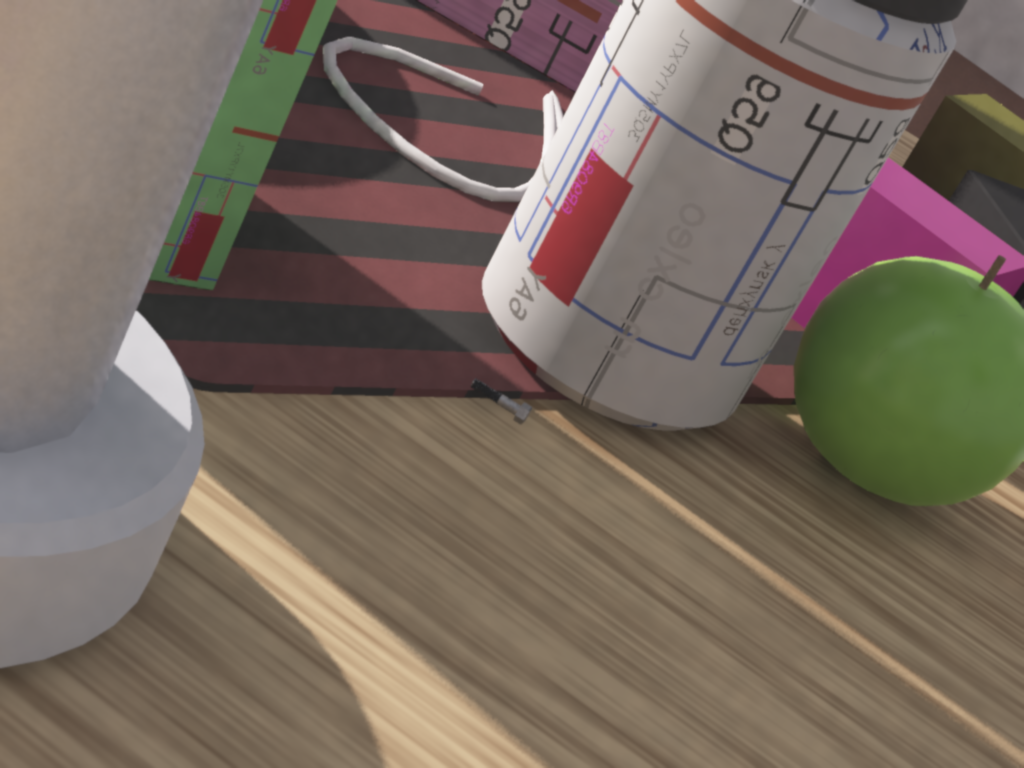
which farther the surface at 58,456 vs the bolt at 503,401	the bolt at 503,401
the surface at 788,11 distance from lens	465 millimeters
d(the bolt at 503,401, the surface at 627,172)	66 millimeters
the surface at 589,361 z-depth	515 millimeters
